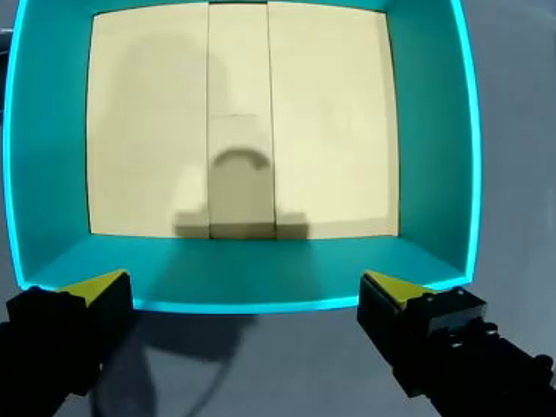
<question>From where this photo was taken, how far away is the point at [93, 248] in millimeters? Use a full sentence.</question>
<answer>From where the picture was taken, the point at [93, 248] is about 279 mm away.</answer>
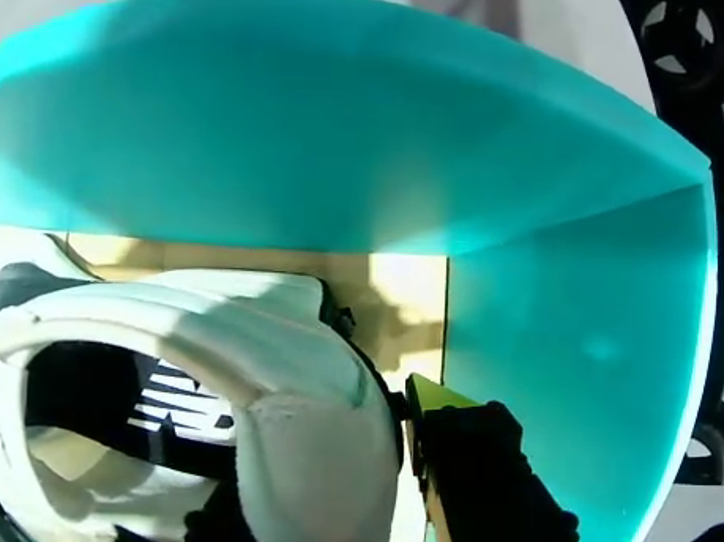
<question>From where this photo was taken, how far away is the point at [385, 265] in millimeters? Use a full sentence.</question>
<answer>From where the picture was taken, the point at [385, 265] is about 167 mm away.</answer>
